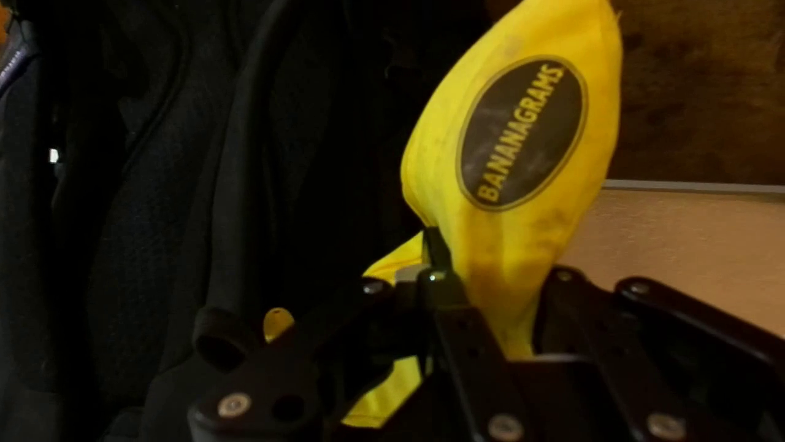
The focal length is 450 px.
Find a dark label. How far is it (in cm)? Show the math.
Pixel: (524, 124)
Edges: (477, 205), (563, 61)
Size in pixels = sqrt((563 - 477)^2 + (205 - 61)^2) = 168 px
True size ≈ 4.3 cm
Distance = focal length * true size / size in pixels = 450 * 4.3 / 168 = 11.5 cm
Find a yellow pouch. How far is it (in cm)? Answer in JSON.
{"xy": [508, 154], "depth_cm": 11.9}
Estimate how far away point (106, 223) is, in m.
0.281
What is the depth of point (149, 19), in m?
0.346
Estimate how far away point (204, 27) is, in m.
0.333
